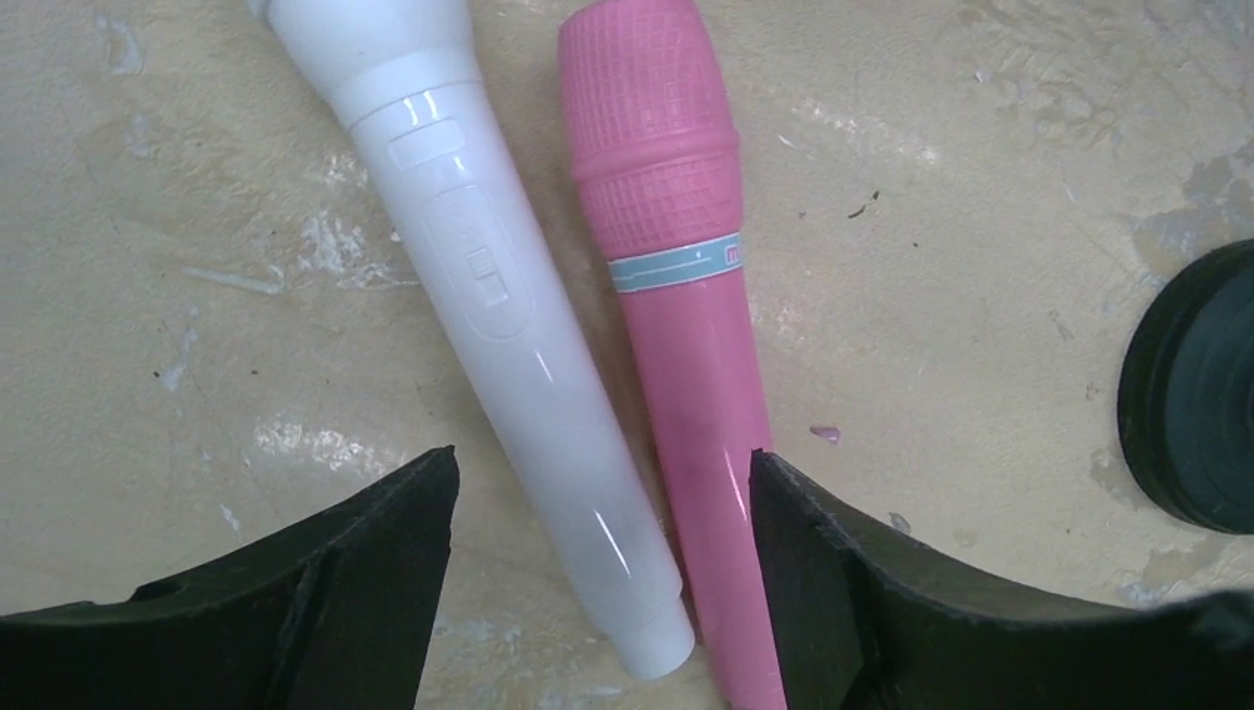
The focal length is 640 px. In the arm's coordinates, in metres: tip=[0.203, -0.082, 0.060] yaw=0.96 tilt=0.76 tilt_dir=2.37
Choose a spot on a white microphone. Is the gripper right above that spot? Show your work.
White microphone: pixel (488, 296)
Where the gripper would land: (593, 443)
Error right in the picture ≈ -0.026 m
Error up in the picture ≈ 0.039 m
Picture right, in the arm's axes = (cos(yaw), sin(yaw)) = (cos(0.96), sin(0.96)) = (0.574, 0.819)
Picture up, in the arm's axes = (-sin(yaw), cos(yaw)) = (-0.819, 0.574)
Move = error right × picture right + error up × picture up = -0.026 × (0.574, 0.819) + 0.039 × (-0.819, 0.574) = (-0.047, 0.001) m
Goal = tip + move = (0.203, -0.082) + (-0.047, 0.001) = (0.156, -0.081) m
Length of the move = √((-0.047)² + 0.001²) = 0.047 m
Lined up (within 0.02 m)? 0.047 ≥ 0.02, so no
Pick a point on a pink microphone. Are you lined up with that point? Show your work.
Pink microphone: pixel (680, 296)
Where the gripper would land: (593, 443)
Error right in the picture ≈ 0.021 m
Error up in the picture ≈ 0.039 m
Picture right, in the arm's axes = (cos(yaw), sin(yaw)) = (cos(0.96), sin(0.96)) = (0.574, 0.819)
Picture up, in the arm's axes = (-sin(yaw), cos(yaw)) = (-0.819, 0.574)
Move = error right × picture right + error up × picture up = 0.021 × (0.574, 0.819) + 0.039 × (-0.819, 0.574) = (-0.020, 0.040) m
Goal = tip + move = (0.203, -0.082) + (-0.020, 0.040) = (0.183, -0.042) m
Length of the move = √((-0.020)² + 0.040²) = 0.045 m
Lined up (within 0.02 m)? 0.045 ≥ 0.02, so no
